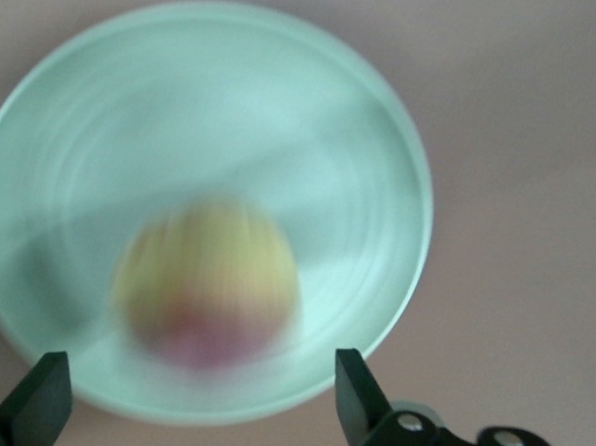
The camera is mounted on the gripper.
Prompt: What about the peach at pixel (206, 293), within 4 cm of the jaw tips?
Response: No.

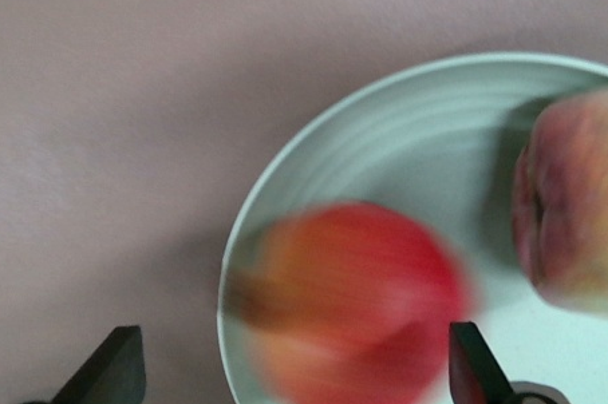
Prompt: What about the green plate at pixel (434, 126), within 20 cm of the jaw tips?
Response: Yes.

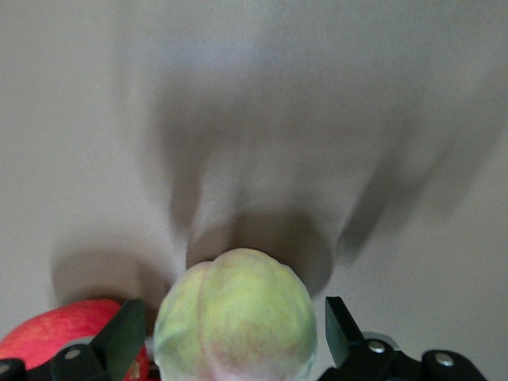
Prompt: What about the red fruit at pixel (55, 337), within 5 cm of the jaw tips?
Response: No.

